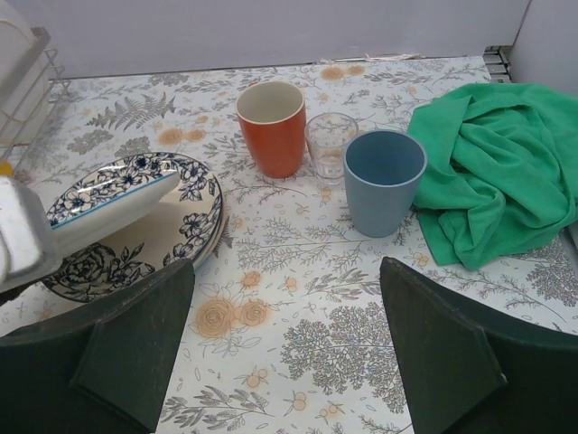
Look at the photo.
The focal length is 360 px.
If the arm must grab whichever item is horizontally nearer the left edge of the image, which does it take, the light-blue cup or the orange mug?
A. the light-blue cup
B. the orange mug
B
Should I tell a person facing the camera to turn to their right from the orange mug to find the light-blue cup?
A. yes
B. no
B
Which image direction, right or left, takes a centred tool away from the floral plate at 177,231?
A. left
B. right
B
